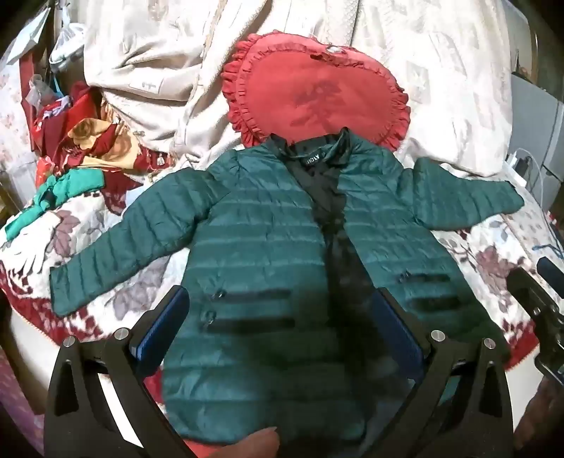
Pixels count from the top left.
**Give me the depth of the surface at column 103, row 250. A rough figure will do.**
31 cm

**The surface at column 434, row 189 is how far from the camera? A rough figure will do.**
39 cm

**So how far away from us is the surface at column 117, row 245 in this picture? A rough figure will do.**
32 cm

**How much distance separates the camera from the surface at column 258, row 191? A rough figure will do.**
42 cm

**So how far away from us is the surface at column 237, row 225 in this picture? A rough figure will do.**
35 cm

